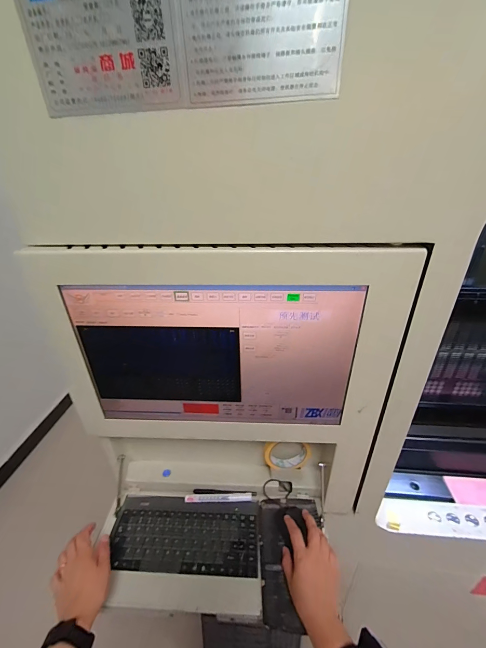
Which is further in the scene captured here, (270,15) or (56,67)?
(56,67)

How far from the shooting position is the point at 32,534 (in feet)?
4.854

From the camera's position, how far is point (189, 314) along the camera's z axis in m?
0.407

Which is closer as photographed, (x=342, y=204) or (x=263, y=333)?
(x=263, y=333)

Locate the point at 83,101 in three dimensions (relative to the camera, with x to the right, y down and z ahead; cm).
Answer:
(-16.3, -22.8, 30.0)

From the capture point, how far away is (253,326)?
0.410 metres

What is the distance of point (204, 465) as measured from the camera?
743mm

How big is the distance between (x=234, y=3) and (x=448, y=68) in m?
0.511

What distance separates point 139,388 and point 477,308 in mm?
815

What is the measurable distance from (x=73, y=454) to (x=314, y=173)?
1.852 m

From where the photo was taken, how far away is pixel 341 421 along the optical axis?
48.8 cm

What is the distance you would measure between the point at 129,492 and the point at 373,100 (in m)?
0.972

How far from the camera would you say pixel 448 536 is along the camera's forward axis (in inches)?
24.54

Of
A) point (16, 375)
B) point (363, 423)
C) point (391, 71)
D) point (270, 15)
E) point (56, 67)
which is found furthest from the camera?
point (16, 375)

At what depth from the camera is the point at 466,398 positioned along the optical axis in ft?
2.886

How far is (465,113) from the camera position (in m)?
0.536

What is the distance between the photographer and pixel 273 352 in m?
0.430

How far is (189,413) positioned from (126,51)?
0.470 metres

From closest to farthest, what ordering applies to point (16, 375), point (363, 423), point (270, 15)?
point (270, 15)
point (363, 423)
point (16, 375)

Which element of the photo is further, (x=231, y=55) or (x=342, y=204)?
(x=342, y=204)

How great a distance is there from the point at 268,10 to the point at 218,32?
0.047 meters

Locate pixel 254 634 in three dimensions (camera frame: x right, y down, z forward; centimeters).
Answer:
(3.5, 93.0, 87.7)

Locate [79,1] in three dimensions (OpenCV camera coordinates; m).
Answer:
(-0.147, -0.289, 0.263)
